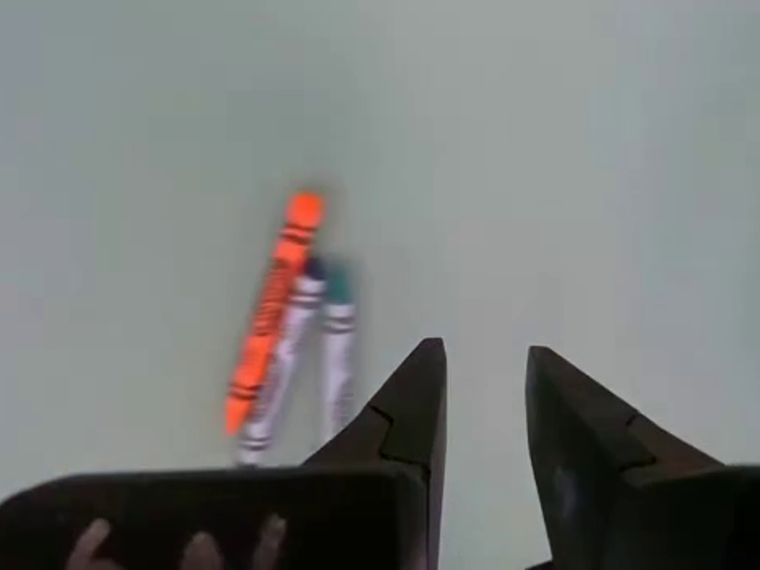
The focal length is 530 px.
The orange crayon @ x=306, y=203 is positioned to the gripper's left.
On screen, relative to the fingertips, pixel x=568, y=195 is higher.
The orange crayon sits 163 mm from the camera.
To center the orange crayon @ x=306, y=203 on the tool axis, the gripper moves 52 mm to the left and 21 mm up.
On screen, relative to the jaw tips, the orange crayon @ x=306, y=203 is higher.
